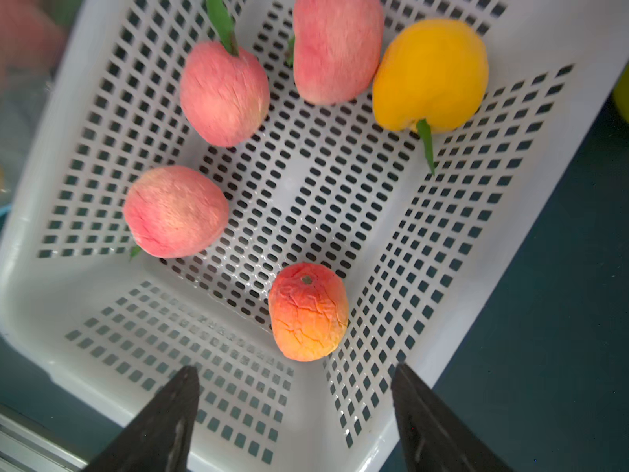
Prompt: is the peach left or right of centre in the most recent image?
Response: Left.

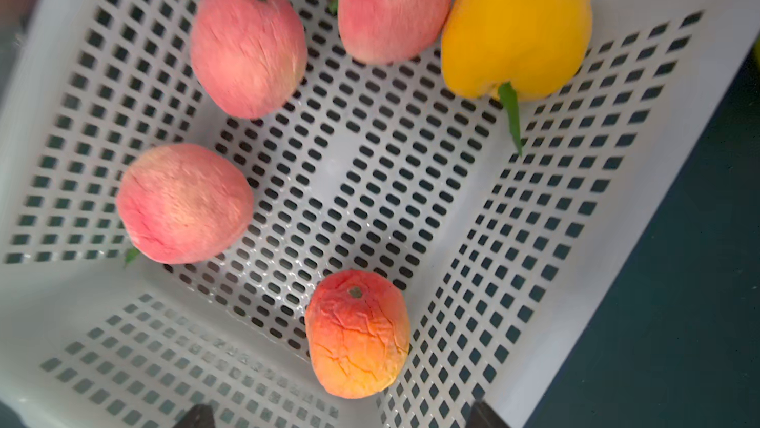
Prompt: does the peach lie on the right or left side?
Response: Left.

